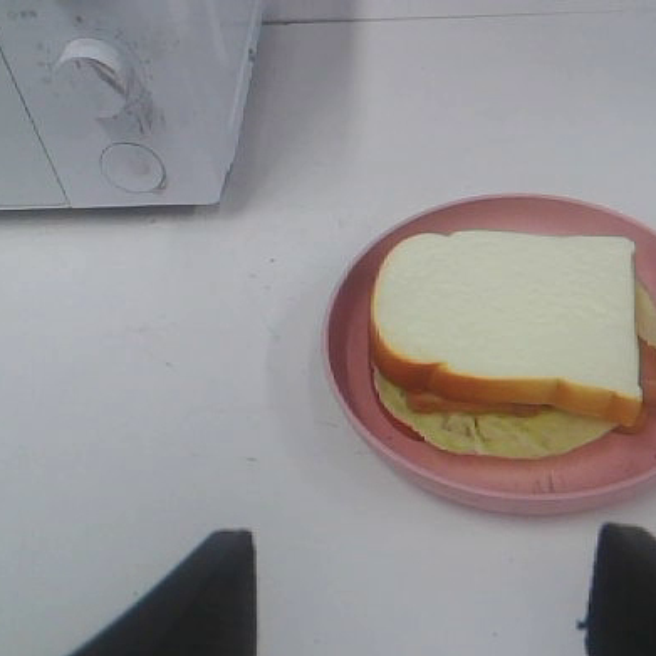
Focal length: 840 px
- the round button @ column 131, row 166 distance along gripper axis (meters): 0.409
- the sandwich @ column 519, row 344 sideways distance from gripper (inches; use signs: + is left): -2.0
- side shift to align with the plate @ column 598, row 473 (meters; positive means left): -0.091
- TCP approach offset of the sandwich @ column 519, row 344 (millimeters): 272
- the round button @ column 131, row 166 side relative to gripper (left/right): left
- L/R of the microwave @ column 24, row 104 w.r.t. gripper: left
